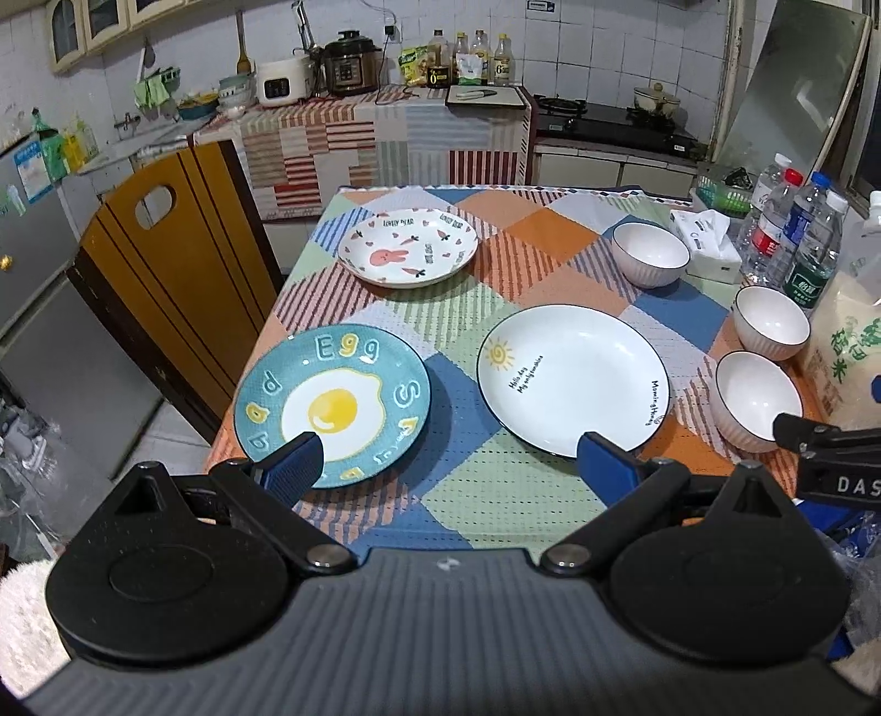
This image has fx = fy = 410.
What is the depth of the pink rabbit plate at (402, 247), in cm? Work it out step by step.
True size ≈ 19.6 cm
Opposite edges: (338, 248), (476, 248)
Apparent size = 476 - 338 = 138 px
Depth = focal length * true size / apparent size = 410 * 19.6 / 138 = 58.2 cm
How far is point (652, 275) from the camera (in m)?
0.48
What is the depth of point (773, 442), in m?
0.28
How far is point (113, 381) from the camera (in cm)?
115.8
